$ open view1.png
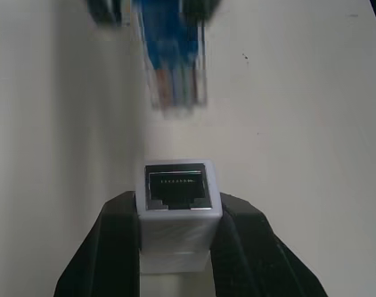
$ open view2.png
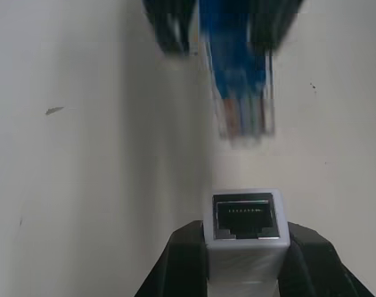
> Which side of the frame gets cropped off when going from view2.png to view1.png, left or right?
Left.
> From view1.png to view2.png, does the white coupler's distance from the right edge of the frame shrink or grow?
Shrink.
